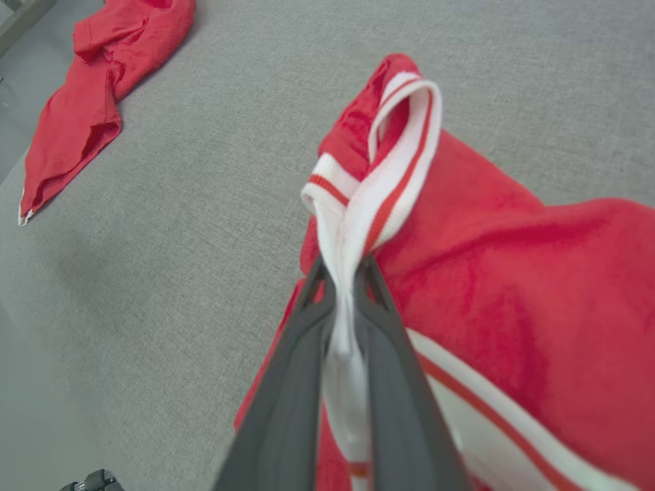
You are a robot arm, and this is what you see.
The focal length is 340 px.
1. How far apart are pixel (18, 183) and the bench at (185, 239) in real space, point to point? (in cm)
That's roughly 29.0 cm.
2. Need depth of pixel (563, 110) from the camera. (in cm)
About 16.6 cm from the camera.
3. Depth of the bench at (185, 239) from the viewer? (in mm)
Its depth is about 228 mm.
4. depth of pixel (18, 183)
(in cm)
37.2 cm, roughly.
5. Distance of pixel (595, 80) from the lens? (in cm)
Maybe 16.8 cm.
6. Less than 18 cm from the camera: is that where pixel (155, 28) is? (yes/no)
no
